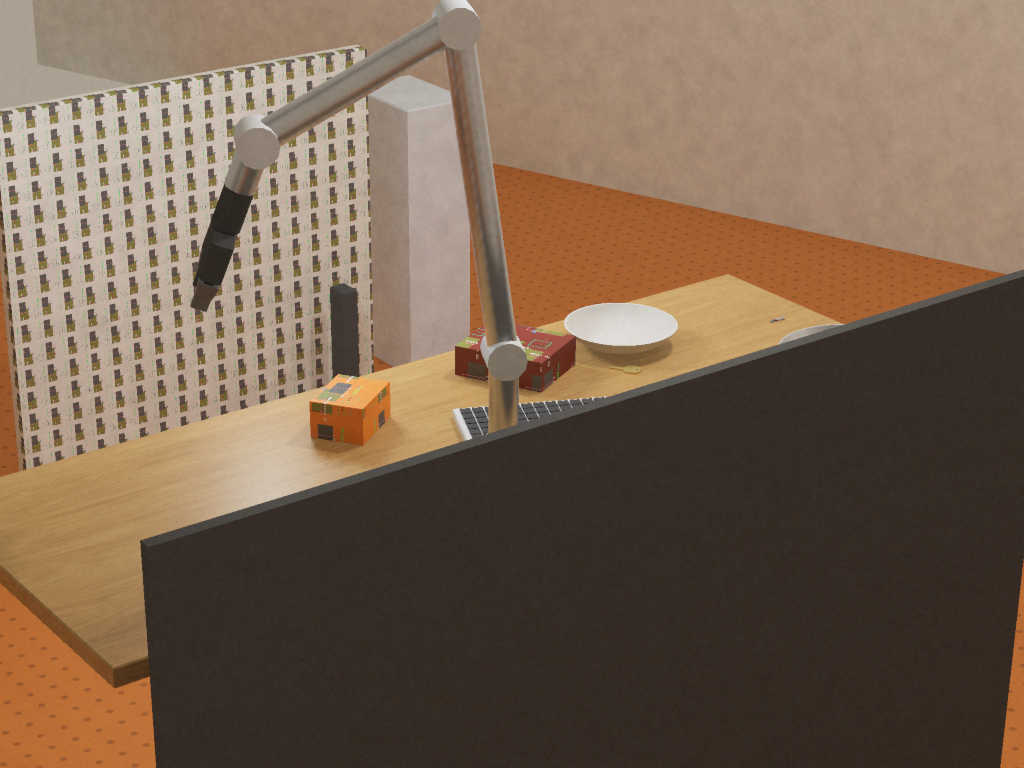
depth to the box at (350, 409) - 324cm
pixel (582, 298) range from camera - 631cm
pixel (660, 327) depth - 364cm
farther item, pixel (44, 518) vs the bowl at (621, 327) - the bowl at (621, 327)
